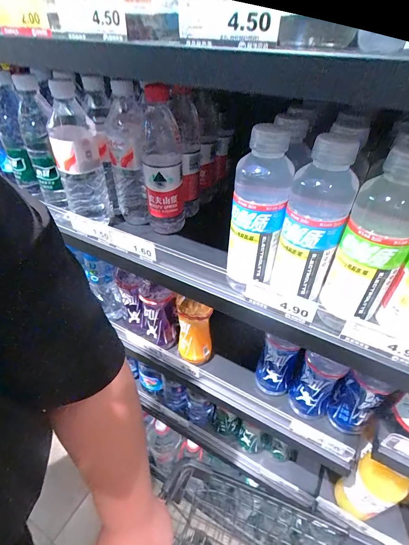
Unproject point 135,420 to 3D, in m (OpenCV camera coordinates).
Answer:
(-0.088, 0.188, 0.372)

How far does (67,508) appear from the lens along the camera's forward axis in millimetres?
1082

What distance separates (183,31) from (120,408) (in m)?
0.391

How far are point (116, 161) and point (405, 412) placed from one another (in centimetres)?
56.8

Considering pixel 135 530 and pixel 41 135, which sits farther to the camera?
pixel 41 135

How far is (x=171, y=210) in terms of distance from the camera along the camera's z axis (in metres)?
0.497

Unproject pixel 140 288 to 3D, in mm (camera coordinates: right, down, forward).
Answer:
(-127, 32, 582)

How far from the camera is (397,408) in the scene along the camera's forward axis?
0.414 metres

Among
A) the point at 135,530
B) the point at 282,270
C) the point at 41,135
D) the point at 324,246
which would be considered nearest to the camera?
the point at 324,246

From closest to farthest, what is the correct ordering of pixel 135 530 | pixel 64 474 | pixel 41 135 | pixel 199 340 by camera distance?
pixel 135 530 → pixel 41 135 → pixel 199 340 → pixel 64 474

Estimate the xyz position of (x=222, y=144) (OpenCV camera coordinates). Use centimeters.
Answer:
(3.6, -26.2, 60.0)

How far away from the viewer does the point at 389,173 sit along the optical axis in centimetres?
25.9

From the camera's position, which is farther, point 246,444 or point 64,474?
point 64,474

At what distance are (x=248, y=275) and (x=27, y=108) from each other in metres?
0.425

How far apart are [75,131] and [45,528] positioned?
131.5cm

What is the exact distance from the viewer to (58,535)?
102.9 centimetres

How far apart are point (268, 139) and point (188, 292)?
0.235 m

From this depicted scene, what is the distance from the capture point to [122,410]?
1.143 feet

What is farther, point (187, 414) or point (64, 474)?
point (64, 474)

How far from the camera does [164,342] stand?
0.652 m

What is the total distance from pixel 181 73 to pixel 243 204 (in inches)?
8.86

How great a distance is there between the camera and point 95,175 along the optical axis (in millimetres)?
514

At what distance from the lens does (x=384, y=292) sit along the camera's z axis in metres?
0.322
